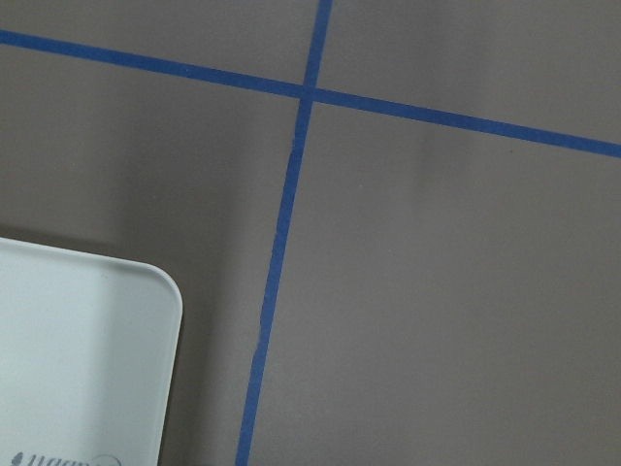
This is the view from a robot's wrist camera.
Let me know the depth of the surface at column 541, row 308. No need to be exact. About 360mm
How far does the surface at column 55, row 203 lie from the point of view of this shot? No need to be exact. About 347mm
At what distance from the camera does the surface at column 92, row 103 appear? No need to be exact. About 342mm
